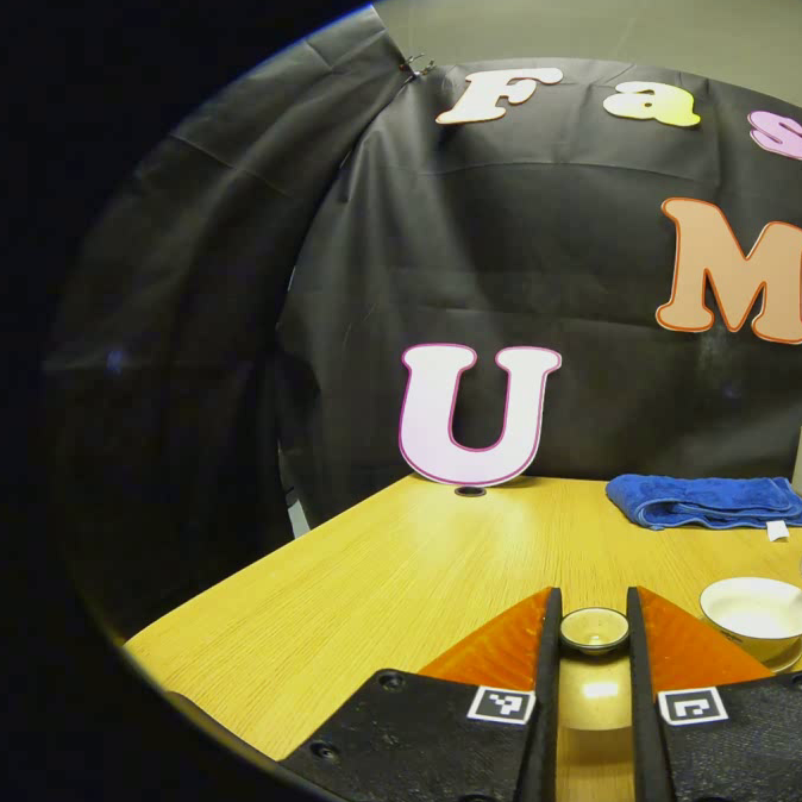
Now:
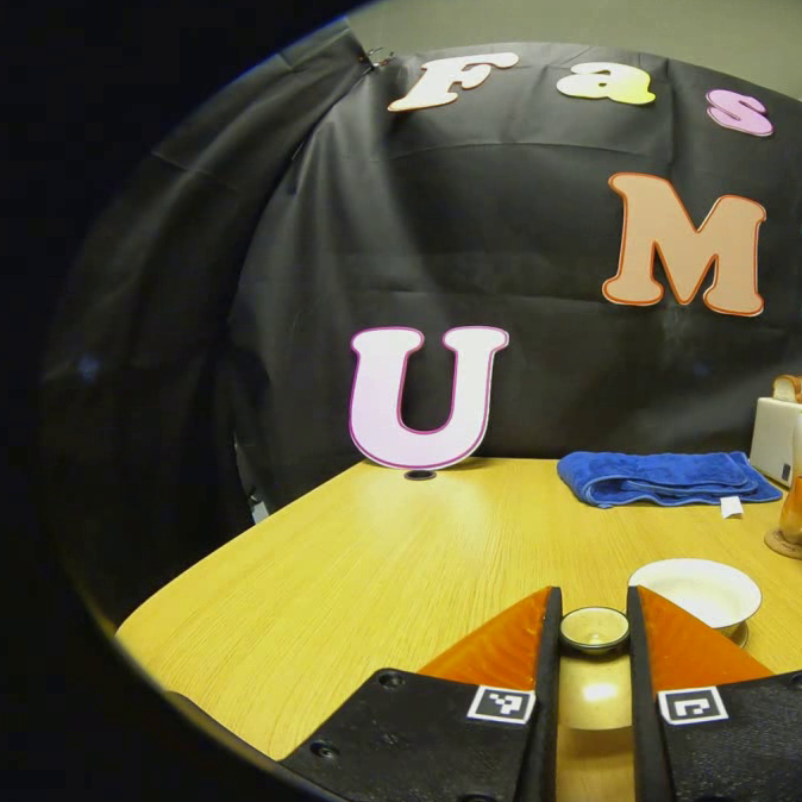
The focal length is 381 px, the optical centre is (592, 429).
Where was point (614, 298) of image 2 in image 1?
[667, 324]
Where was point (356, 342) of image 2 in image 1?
[407, 356]
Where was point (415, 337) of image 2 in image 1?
[468, 355]
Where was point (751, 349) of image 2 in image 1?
[795, 376]
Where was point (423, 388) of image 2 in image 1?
[474, 406]
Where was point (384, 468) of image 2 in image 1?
[435, 483]
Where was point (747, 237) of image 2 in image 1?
[794, 264]
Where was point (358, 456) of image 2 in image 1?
[408, 470]
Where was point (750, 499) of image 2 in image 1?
[794, 523]
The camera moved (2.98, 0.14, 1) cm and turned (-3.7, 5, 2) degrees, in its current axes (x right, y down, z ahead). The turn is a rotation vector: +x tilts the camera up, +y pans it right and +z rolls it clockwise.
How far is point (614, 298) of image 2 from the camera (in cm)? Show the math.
In image 1: (667, 324)
Lens distortion: too large to triangulate
Depth ≈ 66.6 cm
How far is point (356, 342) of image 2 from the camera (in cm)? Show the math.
In image 1: (407, 356)
Lens distortion: too large to triangulate
Depth ≈ 59.6 cm
